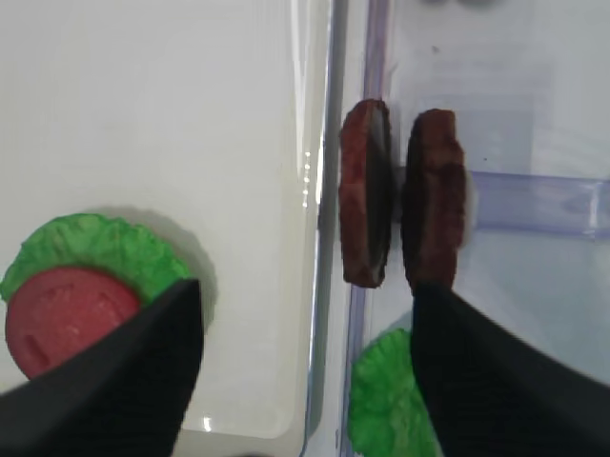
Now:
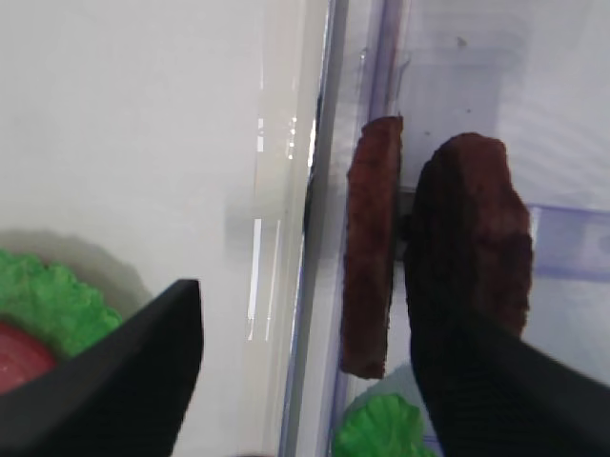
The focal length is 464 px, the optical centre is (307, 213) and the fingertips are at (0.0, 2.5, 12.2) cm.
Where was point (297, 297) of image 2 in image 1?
[317, 244]
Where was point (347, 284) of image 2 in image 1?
[341, 207]
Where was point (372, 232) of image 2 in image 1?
[354, 167]
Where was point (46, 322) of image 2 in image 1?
[131, 271]
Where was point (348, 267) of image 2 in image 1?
[341, 195]
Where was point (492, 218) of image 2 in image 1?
[435, 154]
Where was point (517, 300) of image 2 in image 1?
[455, 208]
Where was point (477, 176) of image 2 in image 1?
[430, 132]
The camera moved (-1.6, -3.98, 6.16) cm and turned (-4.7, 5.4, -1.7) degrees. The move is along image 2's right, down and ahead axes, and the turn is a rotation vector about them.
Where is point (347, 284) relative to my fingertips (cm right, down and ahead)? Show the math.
Match in image 1: (341, 207)
Lens distortion: small
Without the rotation = (341, 207) rotated by (4.7, -5.4, 1.7) degrees = (298, 169)
Parallax in y = 169 - 284 = -115 px
Pixels from centre = 169 - 213 = -44 px
Depth = (focal length * move down - pixels from centre * move ahead) / parallax = (464 * (-3.98) - (-44) * 6.16) / (-115) = (-1846.72 - (-271.04)) / (-115) = -1575.68 / (-115) = 13.7 cm
Right of the camera = (x - centre x) * depth / focal length = (347 - 307) * 13.7 / 464 = 1.2 cm
Down from the camera = (y - centre y) * depth / focal length = (284 - 213) * 13.7 / 464 = 2.1 cm
From the fingertips = (right, down, depth) - fingertips = (1.2, 2.1, 13.7) - (0.0, 2.5, 12.2) = (1.2, -0.4, 1.5) cm
If I closed now, would that point be between the fingertips? no
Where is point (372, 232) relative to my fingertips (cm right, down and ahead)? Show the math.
Match in image 1: (354, 167)
Lens distortion: small
Without the rotation = (354, 167) rotated by (4.7, -5.4, 1.7) degrees = (312, 129)
Parallax in y = 129 - 232 = -103 px
Pixels from centre = 129 - 213 = -84 px
Depth = (focal length * move down - pixels from centre * move ahead) / parallax = (464 * (-3.98) - (-84) * 6.16) / (-103) = (-1846.72 - (-517.44)) / (-103) = -1329.28 / (-103) = 12.9 cm
Right of the camera = (x - centre x) * depth / focal length = (372 - 307) * 12.9 / 464 = 1.8 cm
Down from the camera = (y - centre y) * depth / focal length = (232 - 213) * 12.9 / 464 = 0.5 cm
From the fingertips = (right, down, depth) - fingertips = (1.8, 0.5, 12.9) - (0.0, 2.5, 12.2) = (1.8, -2.0, 0.7) cm
If I closed now, would that point be between the fingertips? maybe
